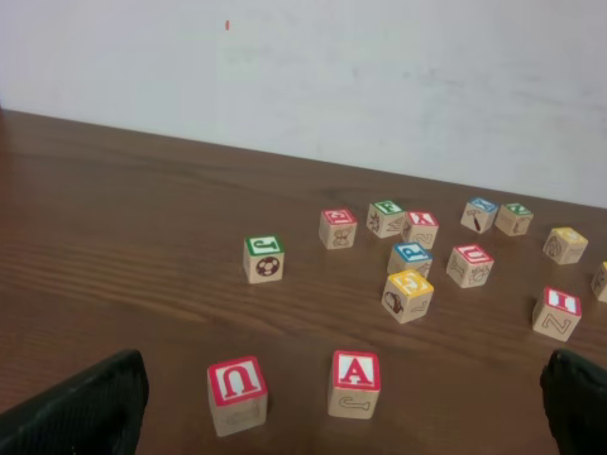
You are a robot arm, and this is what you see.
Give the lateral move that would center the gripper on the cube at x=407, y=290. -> 0.055 meters right.
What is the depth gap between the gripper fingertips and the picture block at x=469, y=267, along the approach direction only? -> 0.264 meters.
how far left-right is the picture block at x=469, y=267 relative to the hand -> 0.121 meters right.
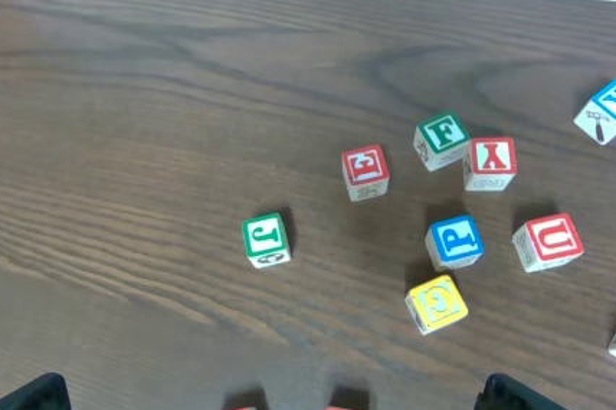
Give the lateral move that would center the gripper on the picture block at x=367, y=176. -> 0.074 meters right.
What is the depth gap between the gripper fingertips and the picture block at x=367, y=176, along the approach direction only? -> 0.268 meters.
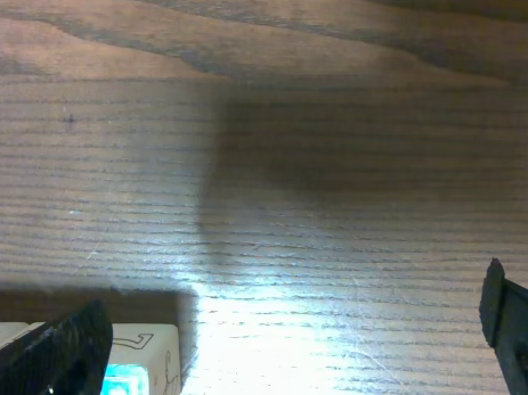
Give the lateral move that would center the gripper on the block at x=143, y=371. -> 0.046 meters left.
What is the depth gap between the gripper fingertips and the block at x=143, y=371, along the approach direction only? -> 0.010 meters.
